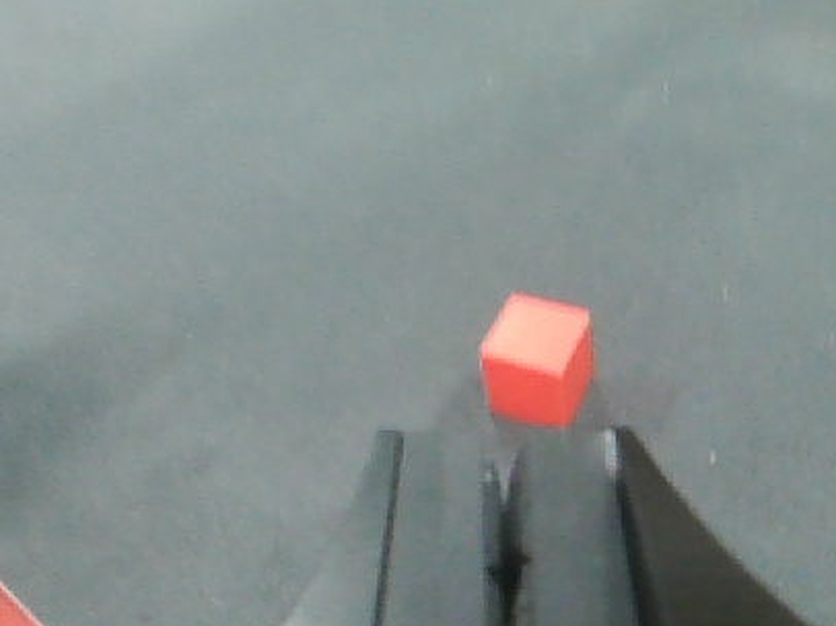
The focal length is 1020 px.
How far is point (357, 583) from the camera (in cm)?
9.3
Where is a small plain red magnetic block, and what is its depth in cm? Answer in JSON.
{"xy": [538, 349], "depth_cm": 39.6}
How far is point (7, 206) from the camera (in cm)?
56.5
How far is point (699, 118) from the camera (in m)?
0.57
